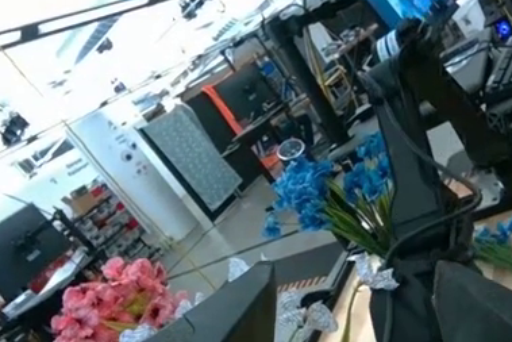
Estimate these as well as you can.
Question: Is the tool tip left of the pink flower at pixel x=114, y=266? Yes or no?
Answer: No

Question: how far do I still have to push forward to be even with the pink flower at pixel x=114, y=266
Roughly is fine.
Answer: 30 cm

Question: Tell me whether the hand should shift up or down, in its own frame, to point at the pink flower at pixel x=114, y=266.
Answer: Down

